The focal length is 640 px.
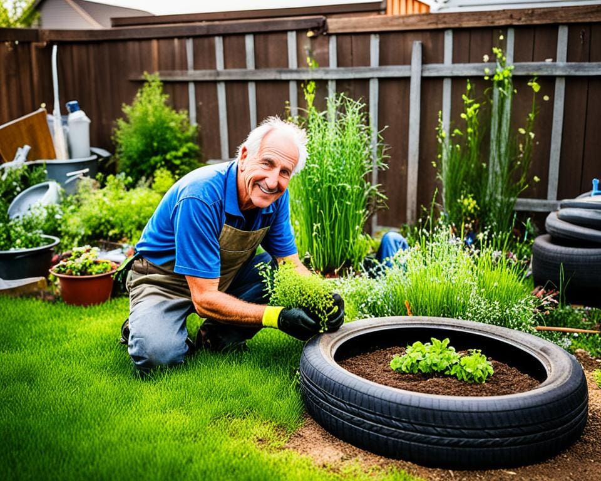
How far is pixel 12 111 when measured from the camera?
7906 mm

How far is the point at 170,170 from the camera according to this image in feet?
24.0

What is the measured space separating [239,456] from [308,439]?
1.12ft

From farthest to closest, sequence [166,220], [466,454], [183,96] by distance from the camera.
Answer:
1. [183,96]
2. [166,220]
3. [466,454]

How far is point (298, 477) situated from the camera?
2.31 m

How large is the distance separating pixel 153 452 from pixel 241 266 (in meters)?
1.35

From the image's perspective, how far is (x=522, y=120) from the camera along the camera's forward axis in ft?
18.5

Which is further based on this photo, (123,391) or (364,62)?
(364,62)

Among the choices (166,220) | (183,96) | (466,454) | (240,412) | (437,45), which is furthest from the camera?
(183,96)

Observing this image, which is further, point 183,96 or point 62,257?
point 183,96

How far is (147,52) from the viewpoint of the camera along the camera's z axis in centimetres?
783

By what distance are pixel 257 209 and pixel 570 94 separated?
343cm

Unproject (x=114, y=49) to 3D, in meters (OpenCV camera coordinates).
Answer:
(-2.35, -2.41, 8.05)

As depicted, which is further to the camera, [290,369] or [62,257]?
[62,257]

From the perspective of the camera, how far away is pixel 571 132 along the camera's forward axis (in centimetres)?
547

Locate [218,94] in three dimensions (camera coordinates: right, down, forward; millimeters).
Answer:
(-946, -1679, 7328)

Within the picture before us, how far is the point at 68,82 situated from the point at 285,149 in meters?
6.25

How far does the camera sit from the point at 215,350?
11.6 feet

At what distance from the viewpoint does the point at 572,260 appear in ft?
13.7

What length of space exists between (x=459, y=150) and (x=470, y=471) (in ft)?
11.8

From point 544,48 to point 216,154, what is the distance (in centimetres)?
376

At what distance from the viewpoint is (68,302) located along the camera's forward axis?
4512 mm

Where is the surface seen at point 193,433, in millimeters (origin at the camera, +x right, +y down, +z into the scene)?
(-438, 786, 2604)
